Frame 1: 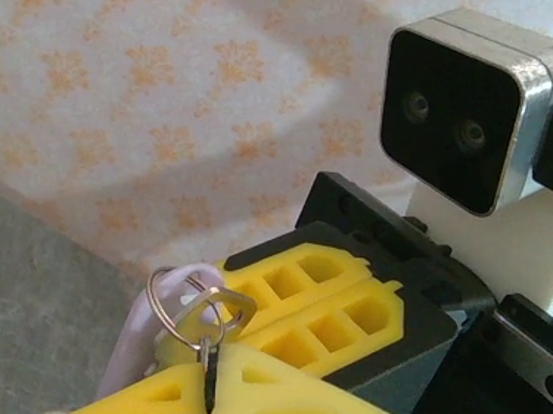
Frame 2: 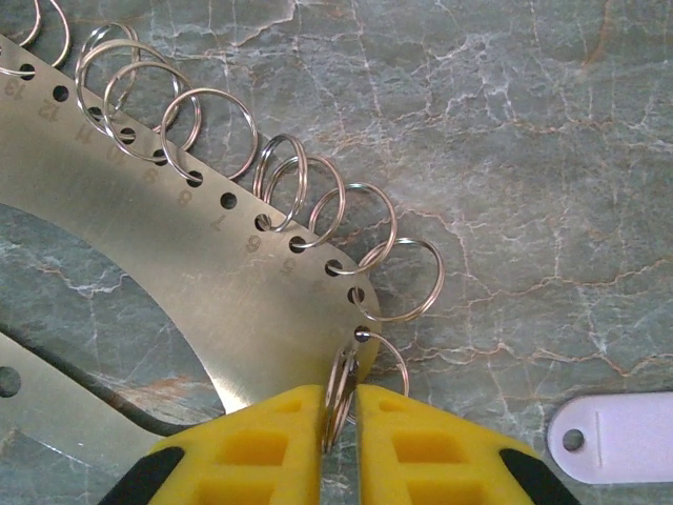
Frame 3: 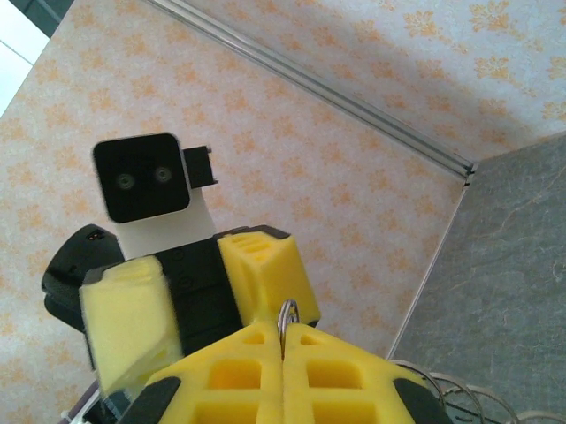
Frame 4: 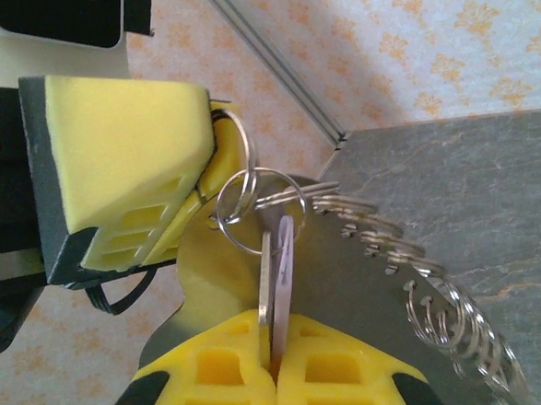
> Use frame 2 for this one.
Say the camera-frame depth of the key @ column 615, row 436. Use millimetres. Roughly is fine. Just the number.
103
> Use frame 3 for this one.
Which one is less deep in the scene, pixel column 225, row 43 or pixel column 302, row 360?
pixel column 302, row 360
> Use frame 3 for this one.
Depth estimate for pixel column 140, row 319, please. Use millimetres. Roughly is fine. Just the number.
100
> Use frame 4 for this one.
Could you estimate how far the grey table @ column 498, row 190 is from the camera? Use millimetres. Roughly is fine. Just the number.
457
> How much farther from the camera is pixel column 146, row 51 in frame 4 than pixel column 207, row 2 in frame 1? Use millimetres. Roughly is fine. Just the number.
117
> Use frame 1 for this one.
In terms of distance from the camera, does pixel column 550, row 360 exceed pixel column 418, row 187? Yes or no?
no
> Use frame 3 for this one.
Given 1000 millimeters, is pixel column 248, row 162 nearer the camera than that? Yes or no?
yes
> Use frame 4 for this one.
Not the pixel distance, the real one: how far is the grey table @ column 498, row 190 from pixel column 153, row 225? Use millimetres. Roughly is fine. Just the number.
489
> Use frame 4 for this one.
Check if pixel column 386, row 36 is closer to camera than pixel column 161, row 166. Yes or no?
no
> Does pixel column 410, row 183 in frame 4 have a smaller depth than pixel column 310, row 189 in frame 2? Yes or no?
no
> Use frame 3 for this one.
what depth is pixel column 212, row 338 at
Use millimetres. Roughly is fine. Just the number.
168
